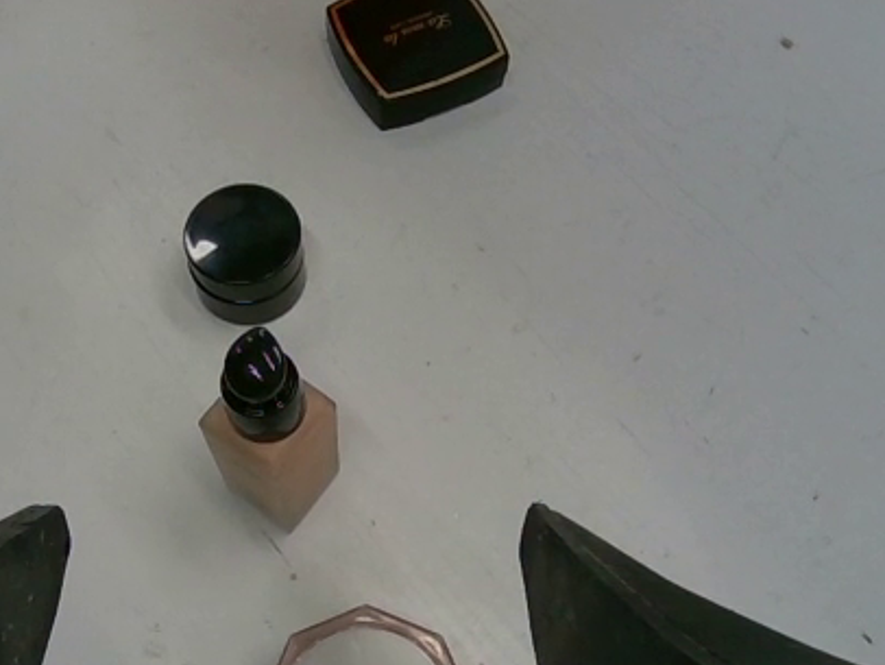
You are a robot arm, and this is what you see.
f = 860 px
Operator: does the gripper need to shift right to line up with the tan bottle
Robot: no
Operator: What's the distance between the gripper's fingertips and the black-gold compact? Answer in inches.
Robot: 11.5in.
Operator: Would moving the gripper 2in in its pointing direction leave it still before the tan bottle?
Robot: yes
